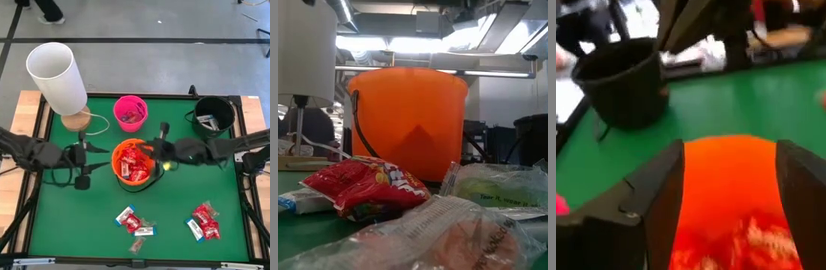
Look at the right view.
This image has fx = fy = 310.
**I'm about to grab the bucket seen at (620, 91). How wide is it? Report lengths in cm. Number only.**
14

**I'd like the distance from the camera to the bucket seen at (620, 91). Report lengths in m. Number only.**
0.53

